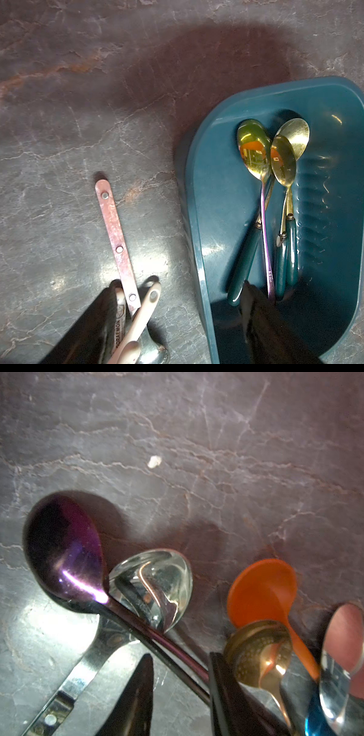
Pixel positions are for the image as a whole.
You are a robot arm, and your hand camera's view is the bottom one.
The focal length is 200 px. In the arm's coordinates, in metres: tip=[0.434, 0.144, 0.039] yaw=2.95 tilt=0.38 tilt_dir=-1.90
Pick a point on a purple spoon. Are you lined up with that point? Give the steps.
Purple spoon: at (64, 549)
Spot straight below the gripper: (179, 638)
Offset right in the picture ≈ -0.055 m
Offset up in the picture ≈ 0.051 m
Picture right, in the arm's axes = (cos(yaw), sin(yaw)) = (cos(2.95), sin(2.95)) = (-0.982, 0.190)
Picture up, in the arm's axes = (-sin(yaw), cos(yaw)) = (-0.190, -0.982)
Move = offset right × picture right + offset up × picture up = -0.055 × (-0.982, 0.190) + 0.051 × (-0.190, -0.982) = (0.044, -0.061) m
Target = tip + move = (0.434, 0.144) + (0.044, -0.061) = (0.478, 0.083) m
Distance to move = √(0.044² + (-0.061)²) = 0.075 m
Lined up (within 0.02 m)? 0.075 ≥ 0.02, so no
